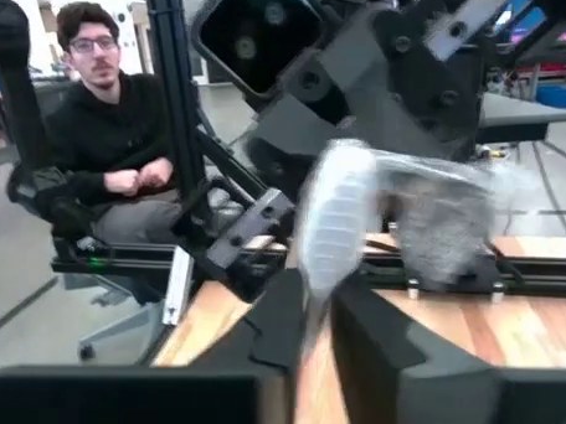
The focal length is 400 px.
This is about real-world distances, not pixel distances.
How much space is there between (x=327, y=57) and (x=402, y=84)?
0.094 feet

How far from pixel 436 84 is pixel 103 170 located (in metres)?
1.386

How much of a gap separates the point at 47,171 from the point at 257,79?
55.7 centimetres

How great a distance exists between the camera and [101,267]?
0.658m

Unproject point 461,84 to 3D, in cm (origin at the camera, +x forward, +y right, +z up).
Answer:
(14.3, 6.3, 4.5)

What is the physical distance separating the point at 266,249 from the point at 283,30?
99 mm

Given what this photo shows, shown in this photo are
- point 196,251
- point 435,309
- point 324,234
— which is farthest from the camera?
point 435,309

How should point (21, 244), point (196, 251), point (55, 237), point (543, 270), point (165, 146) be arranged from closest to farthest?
point (196, 251)
point (543, 270)
point (55, 237)
point (165, 146)
point (21, 244)

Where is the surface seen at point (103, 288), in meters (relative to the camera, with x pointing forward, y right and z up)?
(1.464, -0.660, -0.281)

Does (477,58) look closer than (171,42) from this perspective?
Yes

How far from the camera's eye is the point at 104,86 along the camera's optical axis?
1.297 m

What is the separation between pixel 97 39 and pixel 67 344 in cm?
130.2

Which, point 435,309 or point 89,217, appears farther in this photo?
point 89,217

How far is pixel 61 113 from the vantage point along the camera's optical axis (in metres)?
1.293

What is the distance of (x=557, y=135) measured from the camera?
4598mm

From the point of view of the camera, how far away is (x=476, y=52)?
0.527 feet

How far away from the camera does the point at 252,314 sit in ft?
0.250

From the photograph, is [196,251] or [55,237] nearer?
[196,251]

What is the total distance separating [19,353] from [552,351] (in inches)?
77.90

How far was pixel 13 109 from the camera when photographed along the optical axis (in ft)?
1.824

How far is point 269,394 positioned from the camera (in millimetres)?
43

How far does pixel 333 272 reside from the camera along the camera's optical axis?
0.095m

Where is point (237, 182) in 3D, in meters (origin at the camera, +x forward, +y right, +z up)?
(0.557, -0.063, 0.040)
